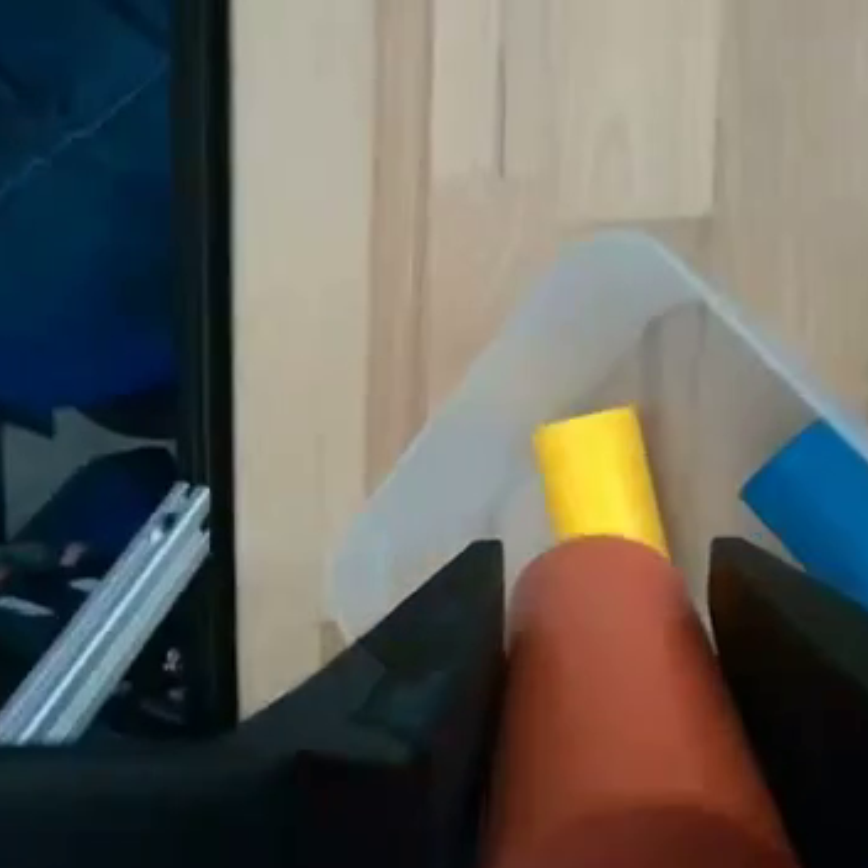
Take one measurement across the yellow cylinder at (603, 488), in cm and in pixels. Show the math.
Real span ~ 2.9 cm
Opposite edges: (546, 502), (652, 478)
Span in the image = sqrt((652 - 546)**2 + (502 - 478)**2) = 109 px
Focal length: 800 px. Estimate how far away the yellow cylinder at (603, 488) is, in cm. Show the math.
Distance = focal length * real span / span in the image = 800 * 2.9 / 109 = 21.3 cm
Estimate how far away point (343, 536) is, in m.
0.298
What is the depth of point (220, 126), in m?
0.302
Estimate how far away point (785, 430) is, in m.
0.214
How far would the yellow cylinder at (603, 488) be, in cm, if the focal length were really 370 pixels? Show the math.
Distance = focal length * real span / span in the image = 370 * 2.9 / 109 = 9.8 cm
